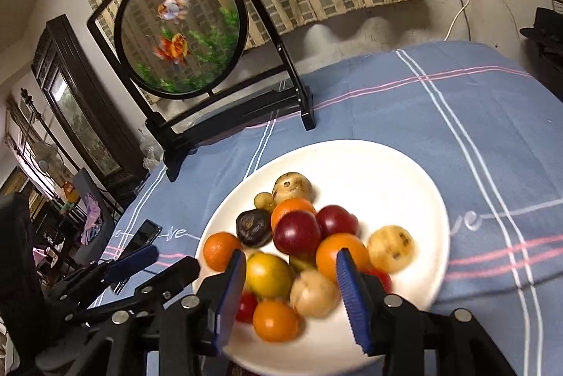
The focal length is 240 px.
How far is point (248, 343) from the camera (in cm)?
17.8
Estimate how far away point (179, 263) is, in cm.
14.9
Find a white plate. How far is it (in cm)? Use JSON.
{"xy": [375, 182], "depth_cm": 24.7}
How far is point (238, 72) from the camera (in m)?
1.052
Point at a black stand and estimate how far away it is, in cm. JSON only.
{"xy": [296, 97], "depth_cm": 44.3}
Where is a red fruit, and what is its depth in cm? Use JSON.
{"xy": [298, 232], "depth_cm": 18.1}
